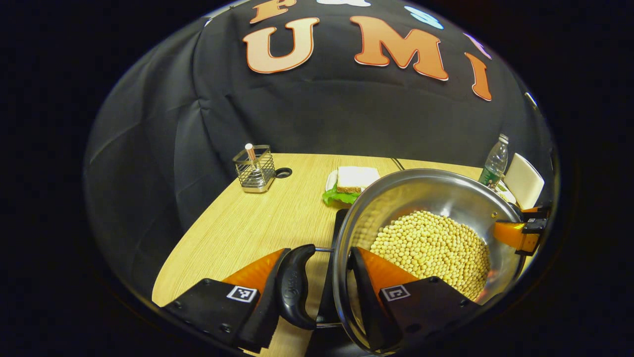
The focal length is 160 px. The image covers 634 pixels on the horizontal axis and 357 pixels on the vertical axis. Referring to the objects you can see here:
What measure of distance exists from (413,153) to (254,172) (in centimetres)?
55.4

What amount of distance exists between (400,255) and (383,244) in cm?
2.8

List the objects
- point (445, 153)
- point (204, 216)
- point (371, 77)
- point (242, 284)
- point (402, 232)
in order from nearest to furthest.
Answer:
point (242, 284) → point (402, 232) → point (204, 216) → point (371, 77) → point (445, 153)

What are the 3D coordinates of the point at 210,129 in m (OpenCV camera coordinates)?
(-0.433, -0.229, 0.510)

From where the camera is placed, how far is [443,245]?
0.140 metres

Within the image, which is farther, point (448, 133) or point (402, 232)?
point (448, 133)

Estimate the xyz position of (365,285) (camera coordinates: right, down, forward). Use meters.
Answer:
(0.030, 0.073, 0.072)

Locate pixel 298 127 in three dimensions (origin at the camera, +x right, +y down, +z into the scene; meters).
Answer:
(-0.068, -0.221, 0.563)

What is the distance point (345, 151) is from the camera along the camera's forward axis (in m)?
0.586

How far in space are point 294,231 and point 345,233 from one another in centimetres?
18.2

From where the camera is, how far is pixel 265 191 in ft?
1.297

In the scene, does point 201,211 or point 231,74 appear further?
point 201,211

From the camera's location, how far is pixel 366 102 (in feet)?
1.480

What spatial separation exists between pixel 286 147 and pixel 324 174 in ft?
0.873

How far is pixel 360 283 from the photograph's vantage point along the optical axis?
76 mm

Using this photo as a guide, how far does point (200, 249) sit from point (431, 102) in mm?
800

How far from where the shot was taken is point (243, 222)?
298mm

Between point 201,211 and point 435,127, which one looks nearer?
point 435,127

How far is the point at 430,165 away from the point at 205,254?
730 mm

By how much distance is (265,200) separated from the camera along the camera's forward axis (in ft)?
1.192

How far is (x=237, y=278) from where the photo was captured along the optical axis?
0.074m

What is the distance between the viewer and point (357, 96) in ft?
1.453

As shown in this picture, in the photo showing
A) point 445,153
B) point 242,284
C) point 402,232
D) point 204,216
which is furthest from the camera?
point 445,153
